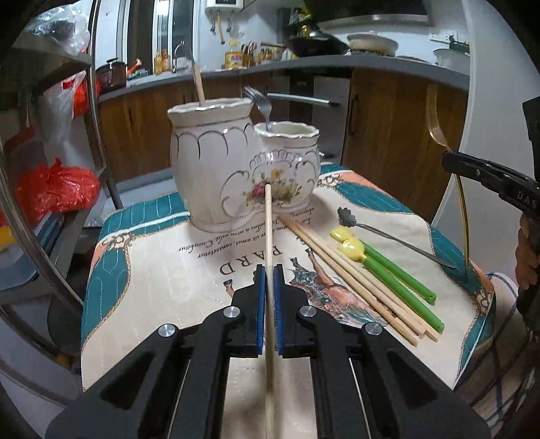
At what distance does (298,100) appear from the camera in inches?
30.18

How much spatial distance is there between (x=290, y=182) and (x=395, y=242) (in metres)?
0.14

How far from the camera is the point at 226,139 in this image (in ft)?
0.54

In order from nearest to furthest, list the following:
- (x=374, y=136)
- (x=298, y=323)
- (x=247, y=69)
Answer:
(x=298, y=323) < (x=374, y=136) < (x=247, y=69)

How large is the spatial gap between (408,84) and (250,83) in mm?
1104

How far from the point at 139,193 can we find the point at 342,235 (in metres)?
1.55

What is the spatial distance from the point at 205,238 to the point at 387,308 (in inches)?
7.53

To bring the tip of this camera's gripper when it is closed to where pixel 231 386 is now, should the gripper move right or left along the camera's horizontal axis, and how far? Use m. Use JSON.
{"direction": "left", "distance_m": 0.023}

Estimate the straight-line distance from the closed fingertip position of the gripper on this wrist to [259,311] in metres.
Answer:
0.05

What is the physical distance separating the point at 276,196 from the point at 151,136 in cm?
143.0

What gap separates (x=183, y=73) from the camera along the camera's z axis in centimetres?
139.0

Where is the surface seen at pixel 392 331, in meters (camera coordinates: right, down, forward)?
(0.100, 0.088, 0.127)

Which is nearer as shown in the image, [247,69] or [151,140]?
[247,69]

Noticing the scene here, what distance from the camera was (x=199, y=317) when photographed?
142mm

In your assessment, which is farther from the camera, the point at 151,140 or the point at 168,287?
the point at 151,140

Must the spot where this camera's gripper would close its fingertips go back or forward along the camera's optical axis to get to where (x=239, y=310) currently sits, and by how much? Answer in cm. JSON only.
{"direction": "back", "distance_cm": 5.0}

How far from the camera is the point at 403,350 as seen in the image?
0.166ft

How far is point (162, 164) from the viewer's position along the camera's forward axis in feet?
4.58

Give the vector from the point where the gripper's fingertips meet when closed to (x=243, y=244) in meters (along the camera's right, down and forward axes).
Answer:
(-0.024, -0.011, 0.079)

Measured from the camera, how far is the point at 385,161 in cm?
54.6

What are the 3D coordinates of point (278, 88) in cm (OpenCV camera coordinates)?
(6.0, -69.3, 92.7)

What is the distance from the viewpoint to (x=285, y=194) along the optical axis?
0.23 metres

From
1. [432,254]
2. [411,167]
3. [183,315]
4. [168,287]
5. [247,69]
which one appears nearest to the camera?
[183,315]

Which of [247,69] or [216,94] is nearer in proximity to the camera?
[247,69]

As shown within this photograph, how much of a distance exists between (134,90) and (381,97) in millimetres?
1425

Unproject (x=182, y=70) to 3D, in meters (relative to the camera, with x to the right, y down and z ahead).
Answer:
(-0.753, -1.335, 1.371)

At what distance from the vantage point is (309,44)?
0.80m
